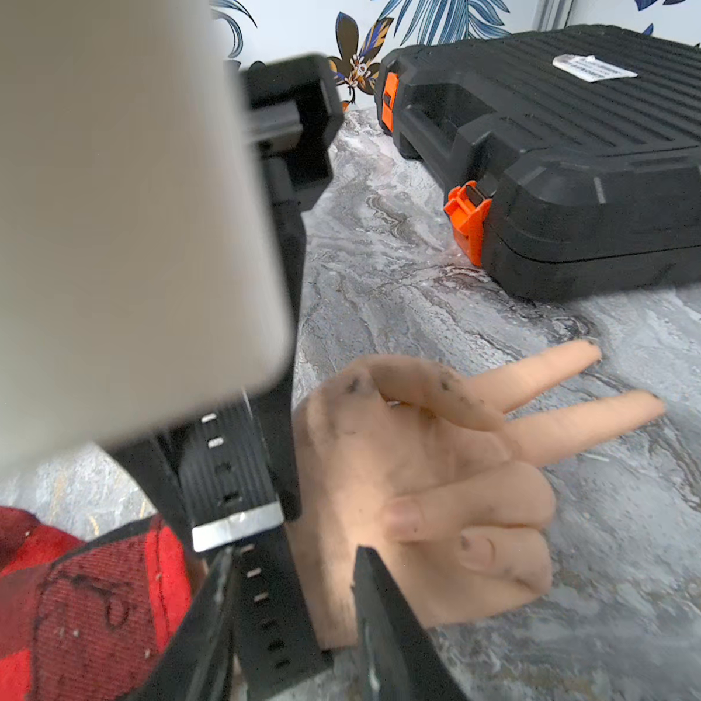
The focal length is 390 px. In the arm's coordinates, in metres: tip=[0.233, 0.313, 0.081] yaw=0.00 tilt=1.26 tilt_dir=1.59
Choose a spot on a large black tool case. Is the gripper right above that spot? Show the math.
Large black tool case: at (699, 169)
Going straight down, the gripper lands at: (303, 588)
Gap right in the image ≈ 0.216 m
Gap up in the image ≈ 0.184 m
Image right, in the arm's axes = (cos(yaw), sin(yaw)) = (cos(0.00), sin(0.00)) = (1.000, 0.000)
Image up, in the arm's axes = (-sin(yaw), cos(yaw)) = (0.000, 1.000)
Move = gap right × image right + gap up × image up = 0.216 × (1.000, 0.000) + 0.184 × (0.000, 1.000) = (0.216, 0.184) m
Target = tip + move = (0.233, 0.313) + (0.216, 0.184) = (0.449, 0.497) m
Length of the move = √(0.216² + 0.184²) = 0.284 m
Lined up (within 0.02 m)? 0.284 ≥ 0.02, so no
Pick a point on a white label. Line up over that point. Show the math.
White label: at (590, 69)
Going straight down, the gripper lands at: (303, 588)
Gap right in the image ≈ 0.245 m
Gap up in the image ≈ 0.361 m
Image right, in the arm's axes = (cos(yaw), sin(yaw)) = (cos(0.00), sin(0.00)) = (1.000, 0.000)
Image up, in the arm's axes = (-sin(yaw), cos(yaw)) = (0.000, 1.000)
Move = gap right × image right + gap up × image up = 0.245 × (1.000, 0.000) + 0.361 × (0.000, 1.000) = (0.245, 0.361) m
Target = tip + move = (0.233, 0.313) + (0.245, 0.361) = (0.478, 0.674) m
Length of the move = √(0.245² + 0.361²) = 0.436 m
Lined up before the move (within 0.02 m)? 0.436 ≥ 0.02, so no
